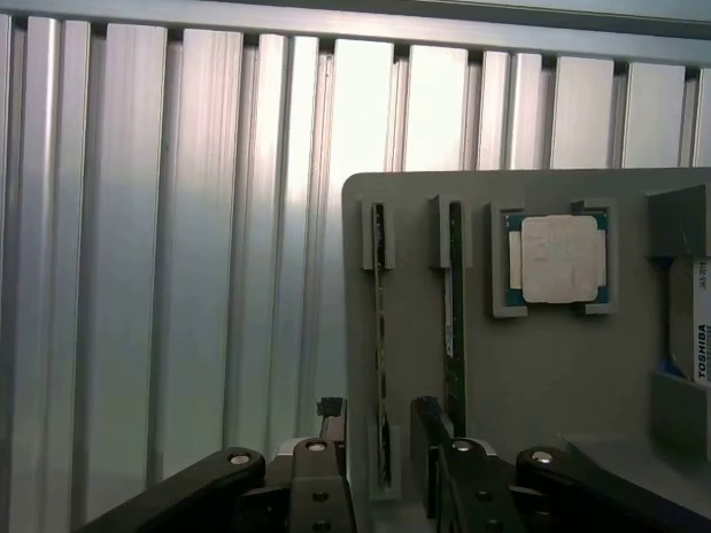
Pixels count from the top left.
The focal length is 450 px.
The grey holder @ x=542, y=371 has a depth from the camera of 234 millimetres.
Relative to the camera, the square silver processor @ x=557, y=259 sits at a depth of 221 millimetres.
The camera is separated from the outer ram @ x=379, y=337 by 215 millimetres.
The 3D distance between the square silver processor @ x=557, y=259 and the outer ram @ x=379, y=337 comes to 96 millimetres.
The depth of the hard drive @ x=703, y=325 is 207 millimetres.
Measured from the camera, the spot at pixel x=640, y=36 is 244 millimetres away.
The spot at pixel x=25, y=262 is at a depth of 237 millimetres.
